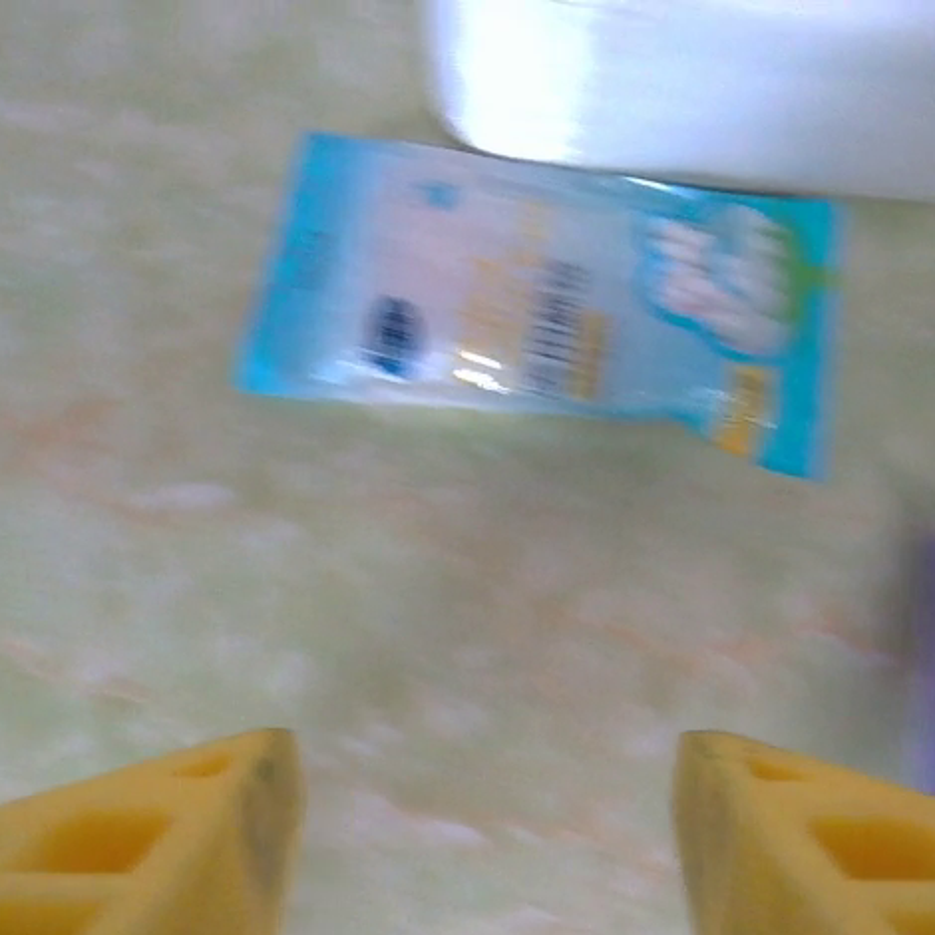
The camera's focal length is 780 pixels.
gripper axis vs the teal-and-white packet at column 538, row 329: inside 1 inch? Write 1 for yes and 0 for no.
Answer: 1
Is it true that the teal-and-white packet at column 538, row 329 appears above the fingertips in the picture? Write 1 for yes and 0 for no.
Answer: 1
